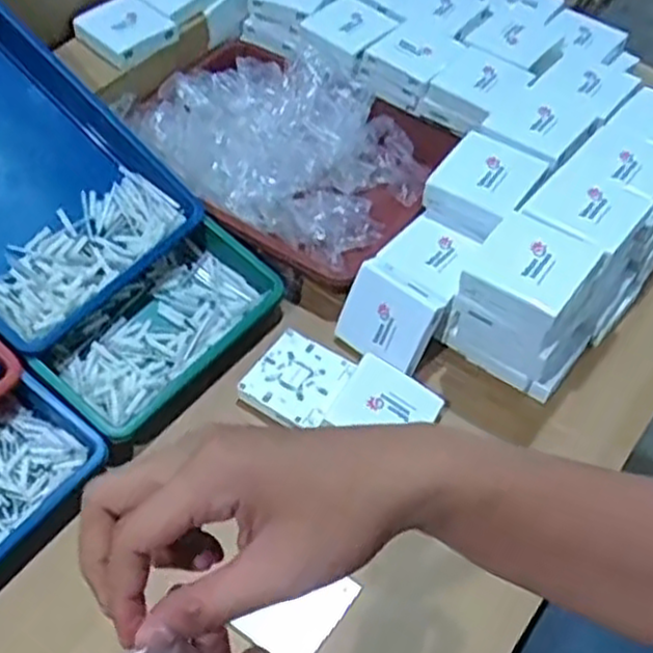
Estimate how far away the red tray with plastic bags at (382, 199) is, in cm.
85.3
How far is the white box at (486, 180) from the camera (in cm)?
73.2
